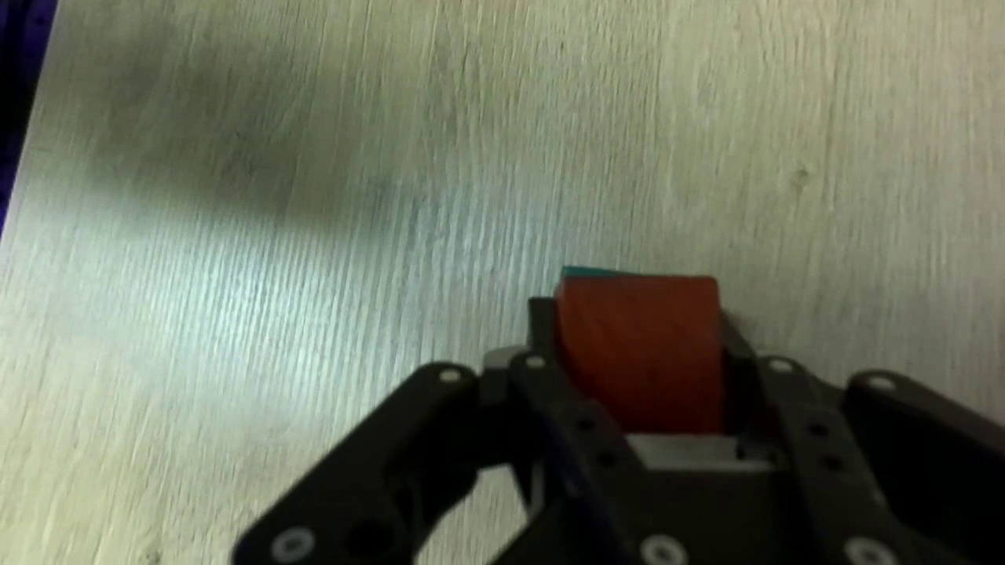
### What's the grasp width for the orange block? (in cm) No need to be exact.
4 centimetres.

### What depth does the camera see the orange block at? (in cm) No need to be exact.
15 centimetres.

